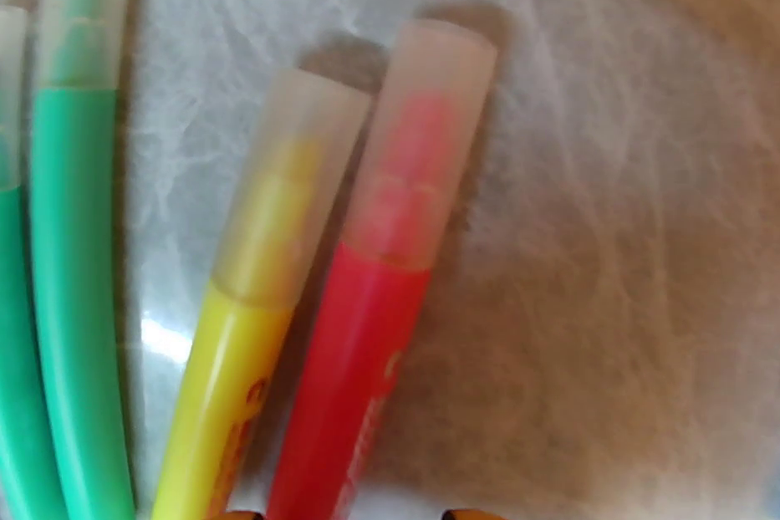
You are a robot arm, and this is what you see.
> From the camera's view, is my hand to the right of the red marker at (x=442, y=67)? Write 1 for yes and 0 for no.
0
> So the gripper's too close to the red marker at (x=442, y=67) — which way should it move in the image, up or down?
Down
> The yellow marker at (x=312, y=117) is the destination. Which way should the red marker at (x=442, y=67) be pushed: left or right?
Left
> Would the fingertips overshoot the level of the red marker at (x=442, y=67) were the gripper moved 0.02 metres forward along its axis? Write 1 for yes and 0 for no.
0
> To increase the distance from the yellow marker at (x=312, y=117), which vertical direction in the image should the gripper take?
Down
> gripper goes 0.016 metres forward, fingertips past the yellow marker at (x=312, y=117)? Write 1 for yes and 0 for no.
0
